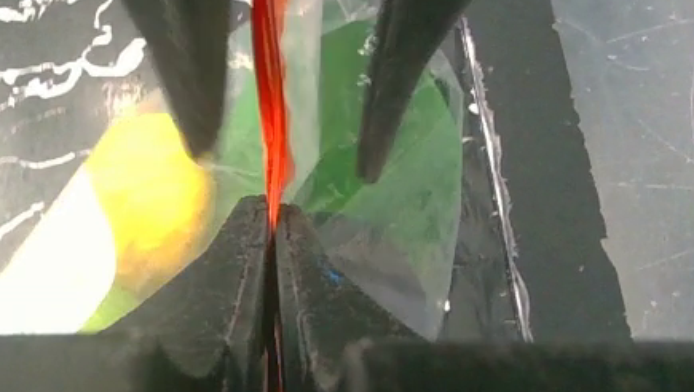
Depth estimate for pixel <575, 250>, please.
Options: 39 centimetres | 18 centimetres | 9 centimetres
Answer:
39 centimetres
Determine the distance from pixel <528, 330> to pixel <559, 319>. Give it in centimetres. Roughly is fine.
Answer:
2 centimetres
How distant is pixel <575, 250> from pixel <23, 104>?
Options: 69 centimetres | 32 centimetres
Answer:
32 centimetres
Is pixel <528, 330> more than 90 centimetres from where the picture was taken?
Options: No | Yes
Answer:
No
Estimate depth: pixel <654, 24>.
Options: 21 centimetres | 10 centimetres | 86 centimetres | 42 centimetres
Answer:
42 centimetres
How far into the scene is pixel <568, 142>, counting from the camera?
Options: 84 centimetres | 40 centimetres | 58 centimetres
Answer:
40 centimetres
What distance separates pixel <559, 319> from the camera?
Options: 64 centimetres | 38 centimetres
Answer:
38 centimetres
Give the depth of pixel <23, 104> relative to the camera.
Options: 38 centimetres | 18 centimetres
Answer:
38 centimetres
